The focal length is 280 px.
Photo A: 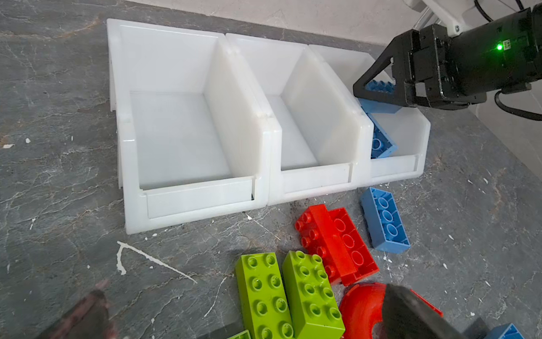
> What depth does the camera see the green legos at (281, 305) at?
22.6 cm from the camera.
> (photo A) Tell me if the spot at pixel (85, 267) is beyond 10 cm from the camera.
Yes.
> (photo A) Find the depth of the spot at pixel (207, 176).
28.6 cm or so.
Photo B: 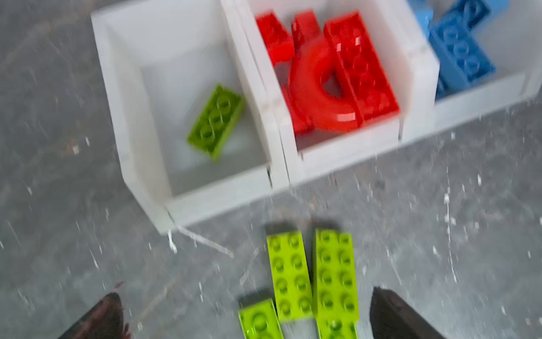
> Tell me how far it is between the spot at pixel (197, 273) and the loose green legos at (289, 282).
8.6 cm or so.
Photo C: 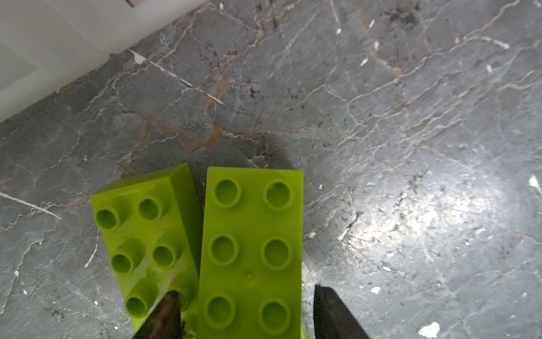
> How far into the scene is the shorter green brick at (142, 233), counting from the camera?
The camera is 9.7 cm from the shorter green brick at (142, 233).
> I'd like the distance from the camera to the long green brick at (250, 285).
It's 8.8 cm away.
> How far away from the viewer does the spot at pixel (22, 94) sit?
7.6 cm from the camera.
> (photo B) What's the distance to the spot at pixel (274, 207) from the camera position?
Close to 28.0 cm.
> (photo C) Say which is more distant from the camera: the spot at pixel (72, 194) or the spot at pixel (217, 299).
The spot at pixel (72, 194) is the farther one.
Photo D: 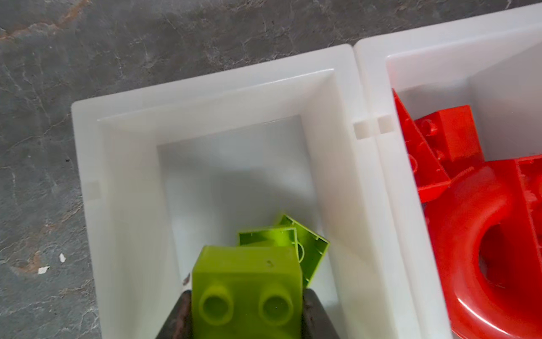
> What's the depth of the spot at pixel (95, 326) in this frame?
18.1 cm or so.
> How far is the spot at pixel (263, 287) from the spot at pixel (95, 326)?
Close to 16.3 cm.
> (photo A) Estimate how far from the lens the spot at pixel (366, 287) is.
Approximately 28.3 cm.
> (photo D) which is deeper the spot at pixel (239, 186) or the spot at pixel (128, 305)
It's the spot at pixel (239, 186).
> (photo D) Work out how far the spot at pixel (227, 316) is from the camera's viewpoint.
Roughly 7.8 cm from the viewpoint.
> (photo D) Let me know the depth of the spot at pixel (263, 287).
I'd say 8.0 cm.
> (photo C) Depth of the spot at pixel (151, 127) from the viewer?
Close to 10.8 cm.
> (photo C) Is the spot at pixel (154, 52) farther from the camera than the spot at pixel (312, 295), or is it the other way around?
The spot at pixel (312, 295), by depth.
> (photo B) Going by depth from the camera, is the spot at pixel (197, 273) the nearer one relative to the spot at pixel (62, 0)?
Yes.
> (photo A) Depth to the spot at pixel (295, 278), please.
The spot at pixel (295, 278) sits about 23.3 cm away.
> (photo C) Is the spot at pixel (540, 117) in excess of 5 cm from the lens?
Yes.
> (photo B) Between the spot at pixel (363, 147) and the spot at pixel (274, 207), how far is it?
Straight line: 9.7 cm.
